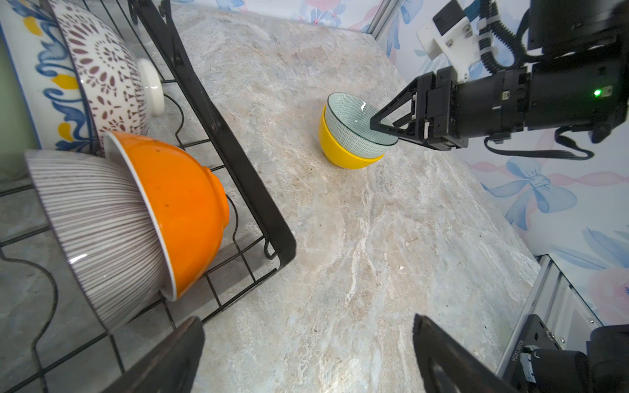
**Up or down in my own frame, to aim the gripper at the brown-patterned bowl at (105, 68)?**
Up

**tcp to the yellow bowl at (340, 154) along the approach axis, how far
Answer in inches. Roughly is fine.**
9 in

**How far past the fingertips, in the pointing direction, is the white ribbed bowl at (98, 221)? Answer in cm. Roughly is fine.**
3 cm

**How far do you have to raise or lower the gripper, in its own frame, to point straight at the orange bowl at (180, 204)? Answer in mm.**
29 mm up

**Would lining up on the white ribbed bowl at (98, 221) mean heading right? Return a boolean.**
False

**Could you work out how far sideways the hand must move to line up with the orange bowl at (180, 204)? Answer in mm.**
74 mm to the left

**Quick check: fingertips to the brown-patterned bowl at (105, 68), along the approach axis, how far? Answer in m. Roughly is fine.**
0.11 m

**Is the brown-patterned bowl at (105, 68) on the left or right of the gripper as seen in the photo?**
Left

